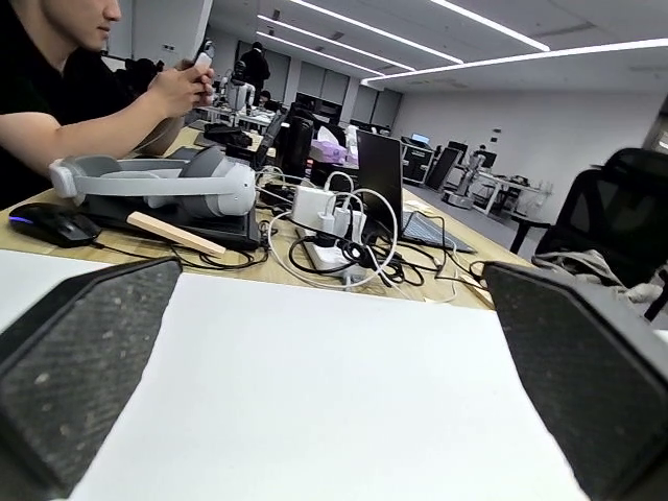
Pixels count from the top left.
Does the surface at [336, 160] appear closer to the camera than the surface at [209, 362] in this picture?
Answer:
no
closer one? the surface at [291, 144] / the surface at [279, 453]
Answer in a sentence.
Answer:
Of the surface at [291, 144] and the surface at [279, 453], the camera is closer to the surface at [279, 453].
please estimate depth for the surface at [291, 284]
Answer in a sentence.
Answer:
Measured from the camera, the surface at [291, 284] is 47.5 centimetres away.
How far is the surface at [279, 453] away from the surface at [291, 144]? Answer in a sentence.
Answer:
The surface at [279, 453] and the surface at [291, 144] are 101.0 centimetres apart.
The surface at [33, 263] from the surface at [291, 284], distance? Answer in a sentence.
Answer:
The distance separating the surface at [33, 263] and the surface at [291, 284] is roughly 29.9 centimetres.
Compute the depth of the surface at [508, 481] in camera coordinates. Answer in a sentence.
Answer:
Seen from the camera, the surface at [508, 481] lies at a depth of 26.3 centimetres.
